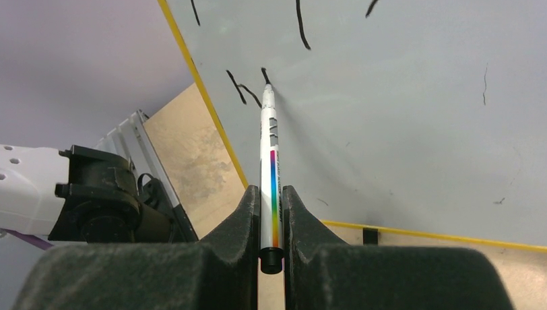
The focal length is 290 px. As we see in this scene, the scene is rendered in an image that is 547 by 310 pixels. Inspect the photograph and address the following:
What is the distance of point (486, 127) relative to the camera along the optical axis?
175 millimetres

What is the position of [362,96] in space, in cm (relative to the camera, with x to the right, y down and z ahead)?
(5.9, -3.9, 19.4)

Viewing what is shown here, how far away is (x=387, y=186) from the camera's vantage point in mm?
232

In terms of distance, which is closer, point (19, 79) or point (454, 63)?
point (454, 63)

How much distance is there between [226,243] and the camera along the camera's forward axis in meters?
0.077

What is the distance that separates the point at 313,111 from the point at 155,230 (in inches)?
9.45

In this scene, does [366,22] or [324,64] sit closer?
[366,22]

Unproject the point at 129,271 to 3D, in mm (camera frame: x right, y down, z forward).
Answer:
(-16, 13, 33)

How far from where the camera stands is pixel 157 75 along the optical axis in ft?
1.832

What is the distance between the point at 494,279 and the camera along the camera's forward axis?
32 mm

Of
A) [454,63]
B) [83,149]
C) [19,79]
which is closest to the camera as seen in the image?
[454,63]

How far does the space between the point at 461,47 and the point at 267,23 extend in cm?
11.4

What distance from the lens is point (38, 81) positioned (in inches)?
18.24

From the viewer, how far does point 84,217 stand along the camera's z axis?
0.261 meters

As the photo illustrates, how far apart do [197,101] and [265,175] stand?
41.7cm

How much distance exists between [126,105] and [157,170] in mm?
182

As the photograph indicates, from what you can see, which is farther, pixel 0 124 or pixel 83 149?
pixel 0 124

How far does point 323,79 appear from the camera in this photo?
0.650 ft

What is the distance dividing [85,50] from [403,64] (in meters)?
0.498

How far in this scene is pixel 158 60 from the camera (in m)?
0.542

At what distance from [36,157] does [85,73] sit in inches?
11.65

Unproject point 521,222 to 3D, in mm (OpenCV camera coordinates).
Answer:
(177, 48, 204)

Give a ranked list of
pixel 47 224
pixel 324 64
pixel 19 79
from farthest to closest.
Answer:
pixel 19 79 > pixel 47 224 > pixel 324 64
